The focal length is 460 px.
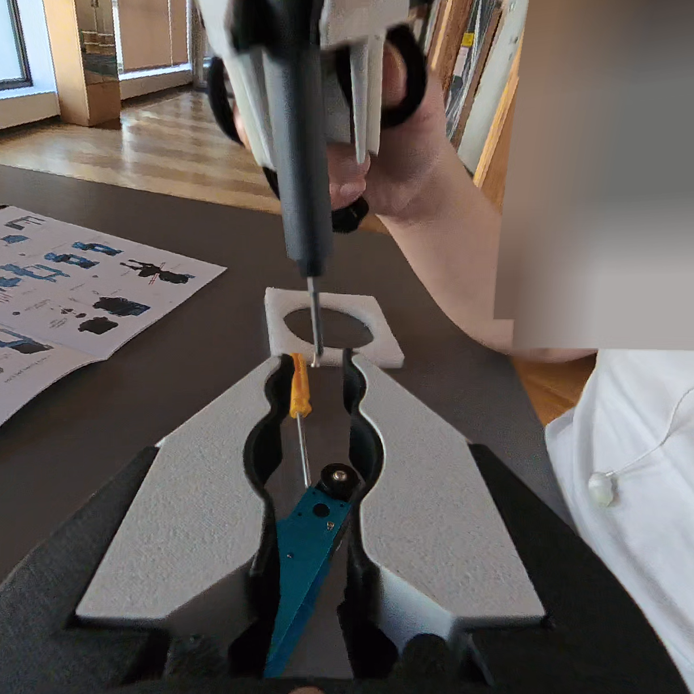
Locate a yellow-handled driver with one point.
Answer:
(299,390)

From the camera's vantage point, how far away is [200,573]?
0.065m

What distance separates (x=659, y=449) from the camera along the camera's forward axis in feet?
0.868

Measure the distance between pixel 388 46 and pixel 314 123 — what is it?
63mm

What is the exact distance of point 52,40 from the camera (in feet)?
17.067

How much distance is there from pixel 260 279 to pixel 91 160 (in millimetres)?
4974

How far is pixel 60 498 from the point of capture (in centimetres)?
23.4

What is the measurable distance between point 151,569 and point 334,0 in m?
0.136

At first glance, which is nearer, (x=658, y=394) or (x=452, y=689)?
(x=452, y=689)

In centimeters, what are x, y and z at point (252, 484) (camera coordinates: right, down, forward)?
(-1.8, 2.6, 8.2)

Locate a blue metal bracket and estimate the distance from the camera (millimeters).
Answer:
(306, 561), 177 millimeters

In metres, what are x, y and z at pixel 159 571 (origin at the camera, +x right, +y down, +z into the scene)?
(-0.029, 0.035, 0.065)

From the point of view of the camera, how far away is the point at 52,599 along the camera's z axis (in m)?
0.060

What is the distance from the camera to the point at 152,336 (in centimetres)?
38.2

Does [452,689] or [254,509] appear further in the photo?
[254,509]

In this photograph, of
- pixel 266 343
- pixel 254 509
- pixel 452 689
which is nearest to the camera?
pixel 452 689

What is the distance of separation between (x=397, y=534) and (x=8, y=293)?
0.445 meters

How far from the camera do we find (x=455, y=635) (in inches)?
2.34

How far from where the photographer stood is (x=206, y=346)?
1.264 feet

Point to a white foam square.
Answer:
(333, 325)
